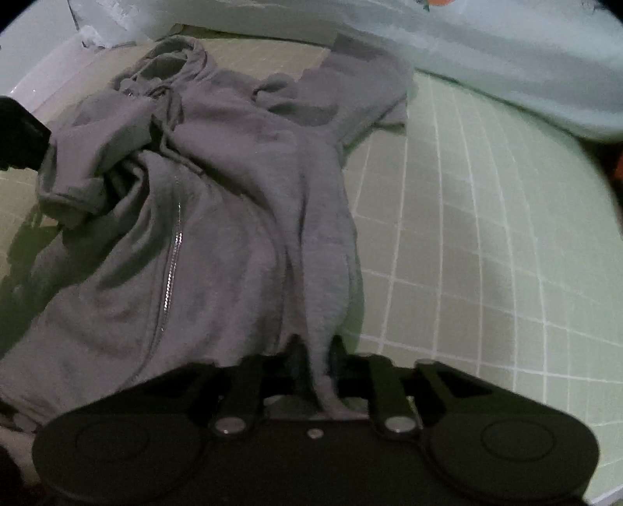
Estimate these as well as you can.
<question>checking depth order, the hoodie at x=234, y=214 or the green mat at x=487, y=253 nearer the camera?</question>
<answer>When the hoodie at x=234, y=214 and the green mat at x=487, y=253 are compared by distance to the camera, the closer is the hoodie.</answer>
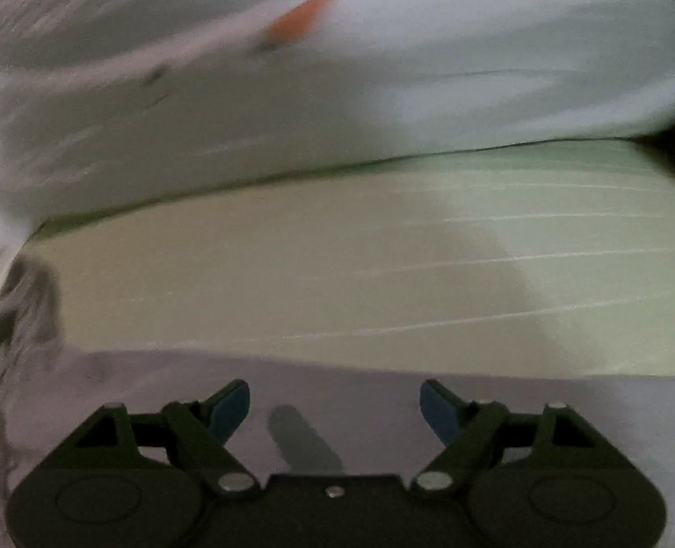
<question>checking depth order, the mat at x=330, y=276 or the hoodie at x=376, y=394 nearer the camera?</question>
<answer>When the mat at x=330, y=276 and the hoodie at x=376, y=394 are compared by distance to the camera, the closer is the hoodie.</answer>
